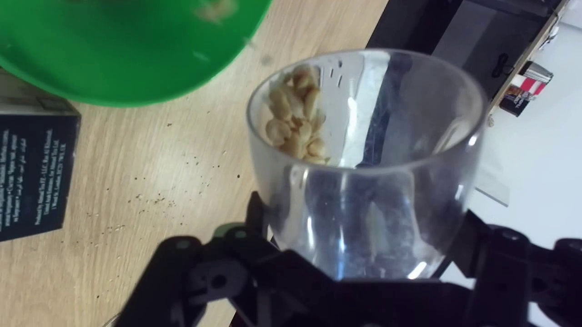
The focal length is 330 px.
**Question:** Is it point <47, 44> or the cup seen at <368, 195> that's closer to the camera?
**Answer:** the cup seen at <368, 195>

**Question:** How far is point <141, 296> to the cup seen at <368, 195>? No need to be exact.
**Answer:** approximately 3 in

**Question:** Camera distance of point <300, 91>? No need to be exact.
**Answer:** approximately 7 in

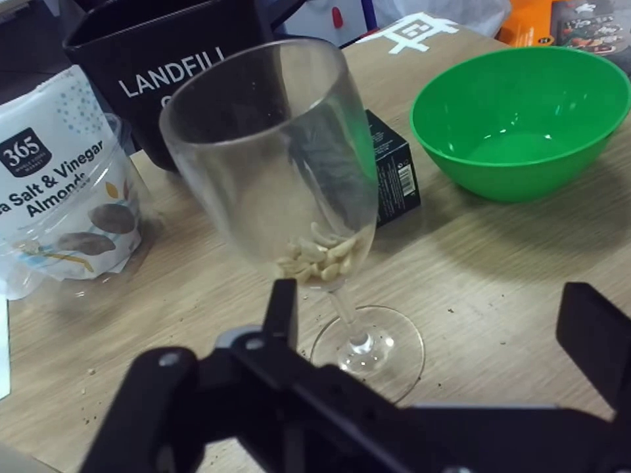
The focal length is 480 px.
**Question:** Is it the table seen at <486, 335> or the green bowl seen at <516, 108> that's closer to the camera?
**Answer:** the table

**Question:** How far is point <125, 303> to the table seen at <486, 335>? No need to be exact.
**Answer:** approximately 12 in

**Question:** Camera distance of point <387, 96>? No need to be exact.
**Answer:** approximately 22 in

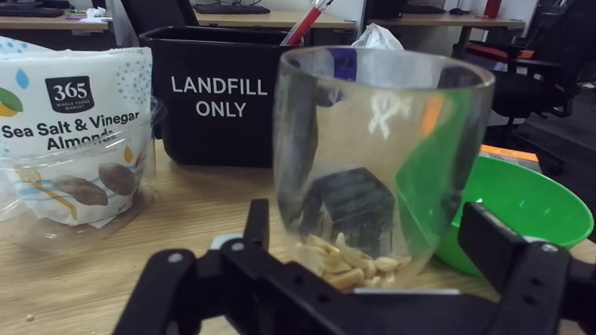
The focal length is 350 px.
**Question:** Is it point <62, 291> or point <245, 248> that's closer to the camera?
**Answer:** point <245, 248>

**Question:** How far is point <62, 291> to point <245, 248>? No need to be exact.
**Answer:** approximately 10 in

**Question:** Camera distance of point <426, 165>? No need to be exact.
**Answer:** approximately 5 in

